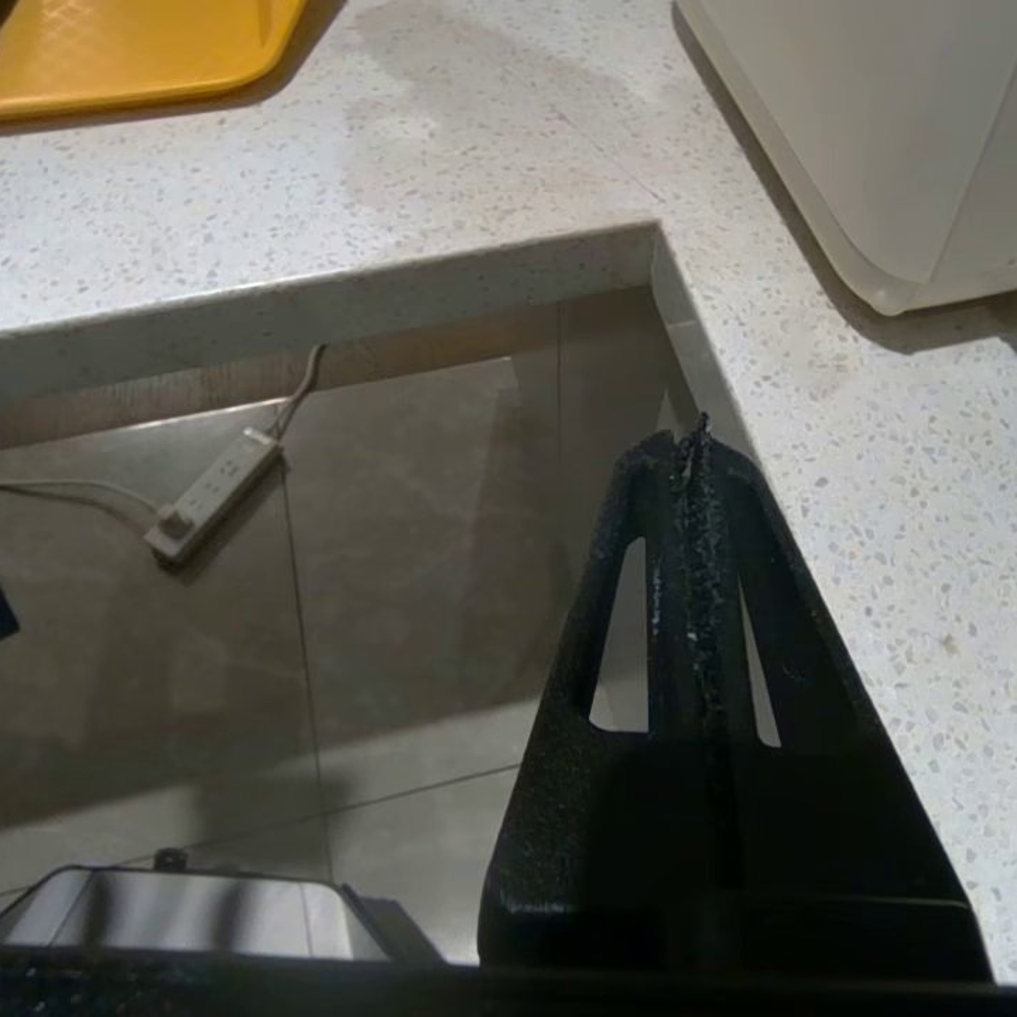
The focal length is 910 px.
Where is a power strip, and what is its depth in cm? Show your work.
Position in the image: (191, 517)
Edges: (157, 555), (265, 433)
Size in pixels = √((265 - 157)² + (555 - 433)²) = 163 px
True size ≈ 21.9 cm
Depth = focal length · true size / size in pixels = 910 · 21.9 / 163 = 122.3 cm
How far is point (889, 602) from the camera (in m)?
0.288
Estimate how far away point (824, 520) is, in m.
0.301
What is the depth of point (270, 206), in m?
0.360
